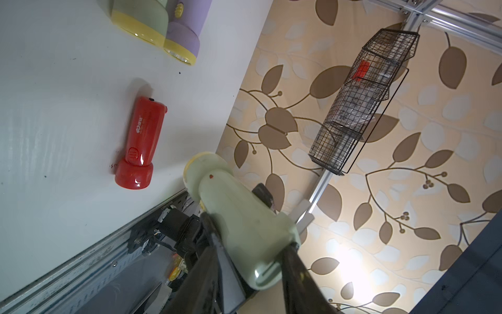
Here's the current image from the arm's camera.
What lateral correction lines the TCP up with the purple flashlight seen at (x=182, y=44) in inches? -> 3.4 inches left
How much farther forward along the gripper's axis is the purple flashlight seen at (x=182, y=44) than the fingertips in inches? -> 7.6 inches
How far is the red flashlight seen at (x=135, y=170) from the end effector fingertips in inches? -> 8.8 inches
